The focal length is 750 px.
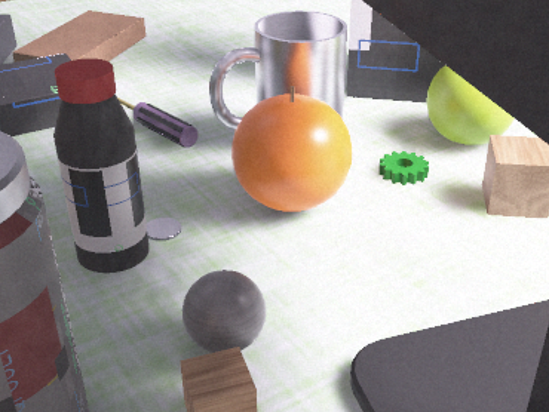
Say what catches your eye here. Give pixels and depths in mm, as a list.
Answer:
- cube [520, 177]: 477 mm
- bottle [100, 168]: 409 mm
- box [22, 94]: 593 mm

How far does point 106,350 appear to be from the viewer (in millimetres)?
392

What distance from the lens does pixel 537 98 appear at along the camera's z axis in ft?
1.03

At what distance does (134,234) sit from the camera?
442 mm

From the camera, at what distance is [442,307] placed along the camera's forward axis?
0.42 m

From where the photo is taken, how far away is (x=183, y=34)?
0.78m

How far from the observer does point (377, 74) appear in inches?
25.06

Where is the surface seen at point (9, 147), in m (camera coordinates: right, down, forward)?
(-0.096, -0.021, 0.278)

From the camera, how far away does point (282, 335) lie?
0.40m

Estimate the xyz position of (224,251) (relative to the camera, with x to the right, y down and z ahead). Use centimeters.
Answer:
(-3.0, 2.8, 46.4)

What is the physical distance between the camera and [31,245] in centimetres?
27.3
